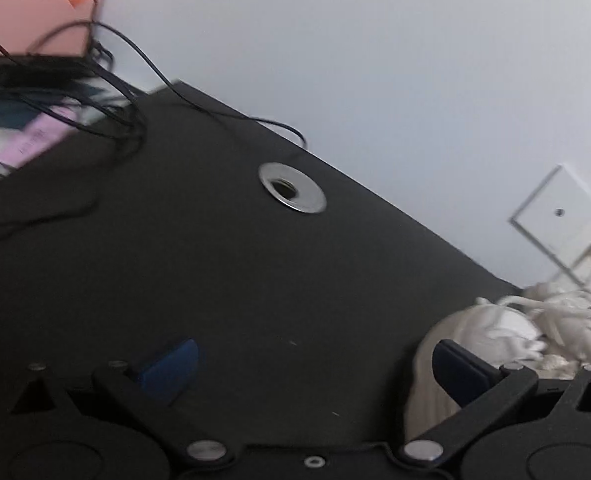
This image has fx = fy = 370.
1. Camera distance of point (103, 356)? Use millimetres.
133 mm.
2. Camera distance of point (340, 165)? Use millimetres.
388 mm.
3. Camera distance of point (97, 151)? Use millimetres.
214 mm.
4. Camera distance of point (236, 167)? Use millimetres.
280 mm.
